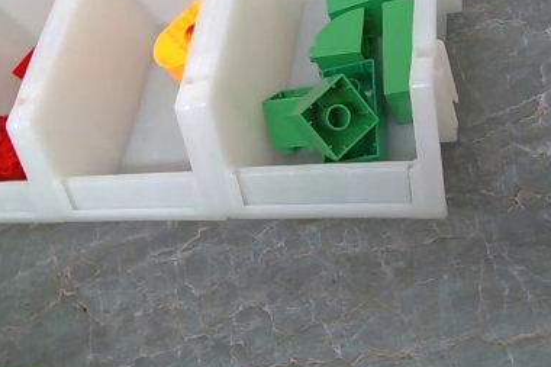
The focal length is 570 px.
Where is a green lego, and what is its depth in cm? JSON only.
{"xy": [398, 10], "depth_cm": 31.9}
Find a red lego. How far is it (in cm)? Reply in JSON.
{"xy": [5, 167], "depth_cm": 40.7}
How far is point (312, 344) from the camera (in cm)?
29.3
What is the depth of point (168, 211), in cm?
31.9
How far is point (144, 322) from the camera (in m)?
0.335
